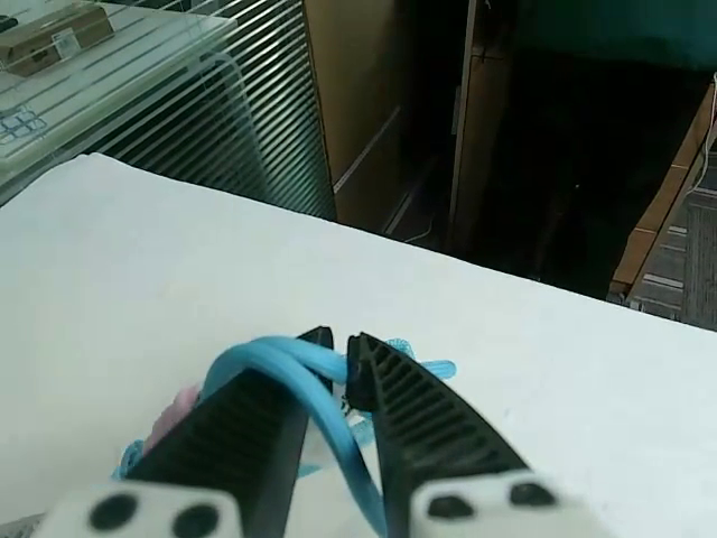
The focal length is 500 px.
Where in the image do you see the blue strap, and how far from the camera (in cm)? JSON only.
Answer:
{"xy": [281, 361], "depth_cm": 11.5}

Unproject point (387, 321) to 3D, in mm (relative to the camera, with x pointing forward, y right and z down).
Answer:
(468, 17, 48)

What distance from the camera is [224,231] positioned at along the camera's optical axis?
1.858 ft

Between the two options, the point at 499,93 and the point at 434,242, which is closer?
the point at 499,93

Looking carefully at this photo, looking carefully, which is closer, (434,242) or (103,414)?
(103,414)

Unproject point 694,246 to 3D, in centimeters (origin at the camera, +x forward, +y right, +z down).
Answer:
(154.1, 98.7, -7.1)

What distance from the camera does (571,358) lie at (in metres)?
0.431

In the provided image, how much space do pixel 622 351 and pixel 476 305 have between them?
0.418ft

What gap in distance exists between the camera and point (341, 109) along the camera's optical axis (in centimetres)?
127.0

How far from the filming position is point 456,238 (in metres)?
1.409

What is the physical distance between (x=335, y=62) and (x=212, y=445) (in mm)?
1215

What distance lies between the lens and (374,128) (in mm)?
1459

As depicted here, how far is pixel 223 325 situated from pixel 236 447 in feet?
1.312

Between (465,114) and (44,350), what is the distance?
3.095 feet

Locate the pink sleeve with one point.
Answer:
[174, 409]

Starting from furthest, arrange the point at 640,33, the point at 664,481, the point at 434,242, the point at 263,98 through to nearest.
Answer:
the point at 434,242 → the point at 263,98 → the point at 640,33 → the point at 664,481

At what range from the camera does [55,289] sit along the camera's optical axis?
0.520m

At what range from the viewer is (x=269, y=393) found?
0.111m

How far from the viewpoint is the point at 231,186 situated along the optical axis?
1030 mm
